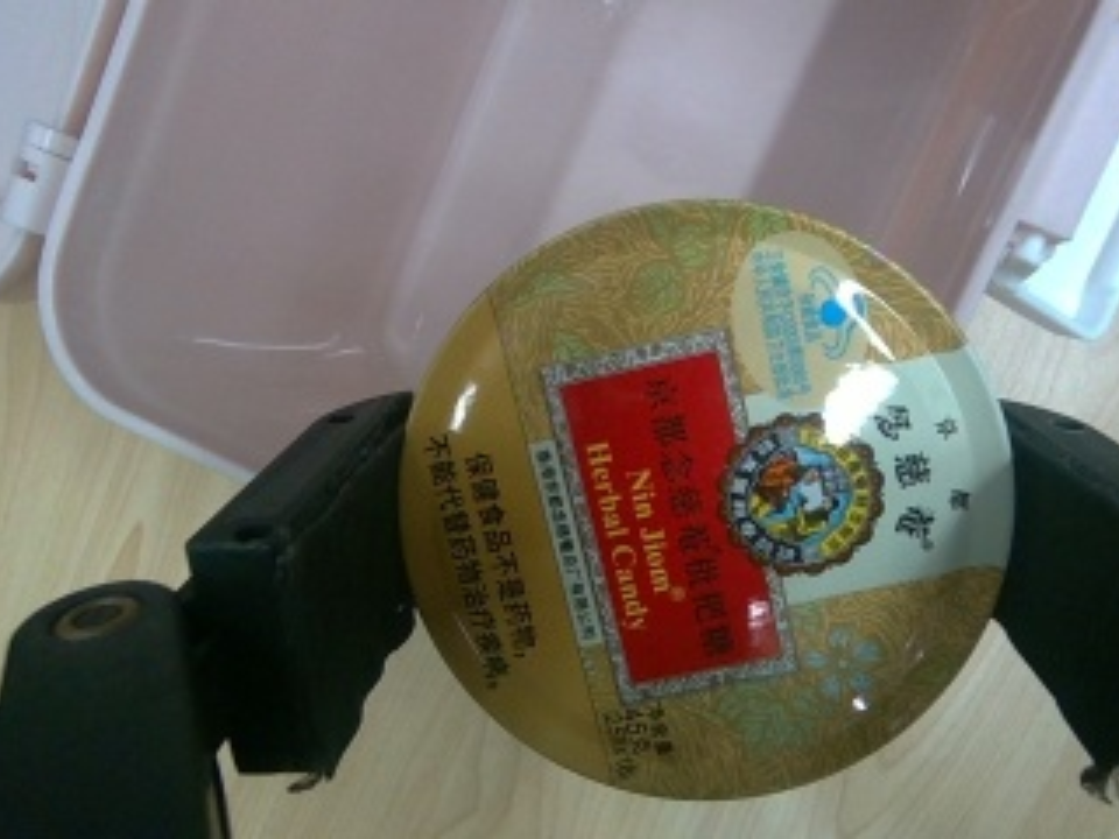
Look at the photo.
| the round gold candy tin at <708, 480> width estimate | 6.9 centimetres. |
